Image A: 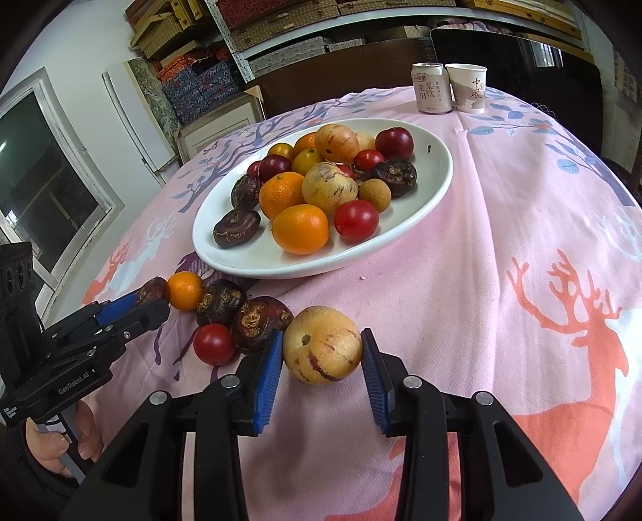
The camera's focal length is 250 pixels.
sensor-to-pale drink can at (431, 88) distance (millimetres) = 283
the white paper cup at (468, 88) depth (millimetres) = 256
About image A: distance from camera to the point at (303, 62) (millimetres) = 843
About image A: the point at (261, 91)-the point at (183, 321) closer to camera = point at (183, 321)
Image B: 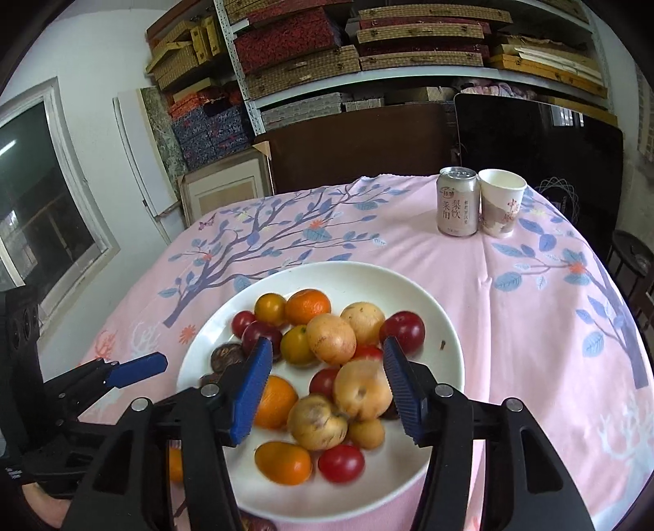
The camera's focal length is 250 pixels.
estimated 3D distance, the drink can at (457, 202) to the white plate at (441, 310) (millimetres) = 175
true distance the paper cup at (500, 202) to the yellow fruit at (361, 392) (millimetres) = 291
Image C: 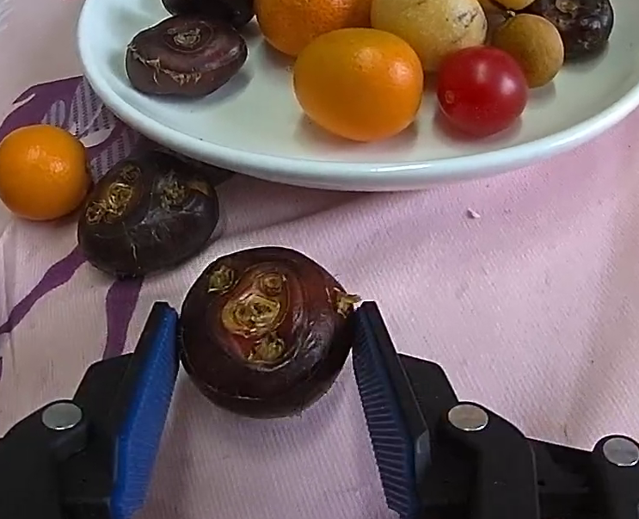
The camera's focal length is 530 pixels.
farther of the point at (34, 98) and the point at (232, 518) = point at (34, 98)
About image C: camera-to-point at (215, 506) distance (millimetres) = 123
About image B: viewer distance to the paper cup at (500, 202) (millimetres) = 263
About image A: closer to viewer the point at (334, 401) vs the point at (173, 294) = point at (334, 401)
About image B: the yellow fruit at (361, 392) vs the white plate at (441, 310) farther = white plate
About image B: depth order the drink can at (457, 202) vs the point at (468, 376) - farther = drink can at (457, 202)
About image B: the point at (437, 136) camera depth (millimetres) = 863
